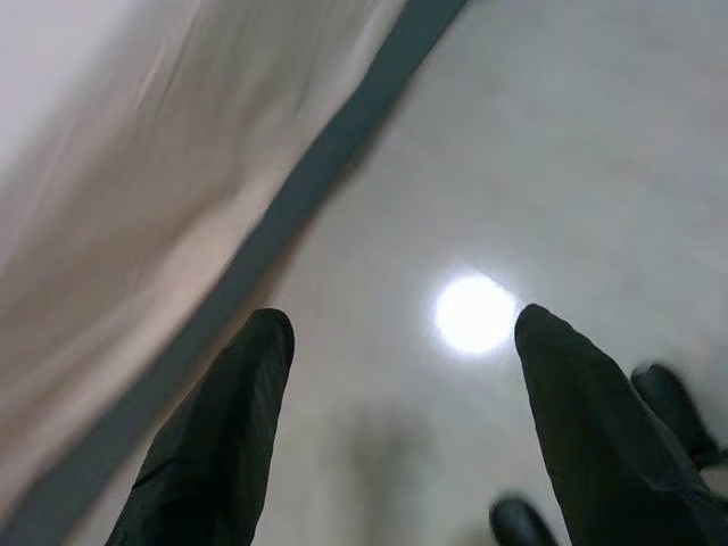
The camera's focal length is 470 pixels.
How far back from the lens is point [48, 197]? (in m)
0.316 metres
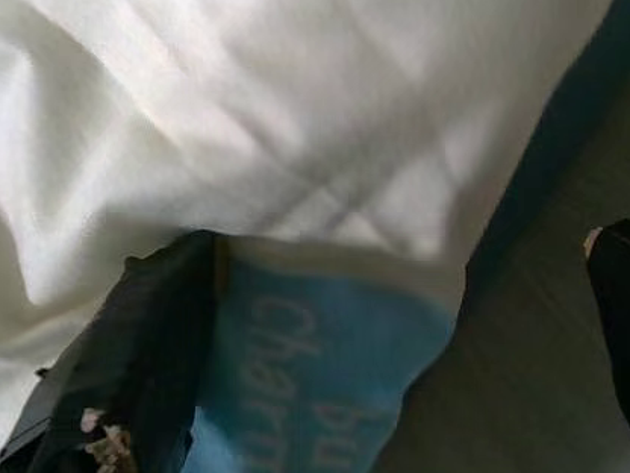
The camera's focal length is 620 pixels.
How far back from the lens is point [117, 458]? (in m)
0.069 metres
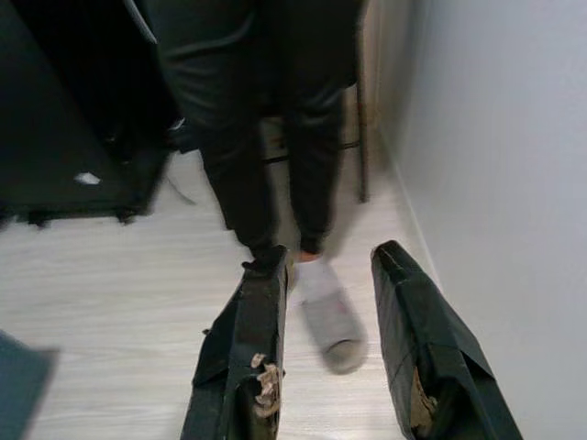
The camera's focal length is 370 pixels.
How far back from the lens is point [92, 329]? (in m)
0.903 metres
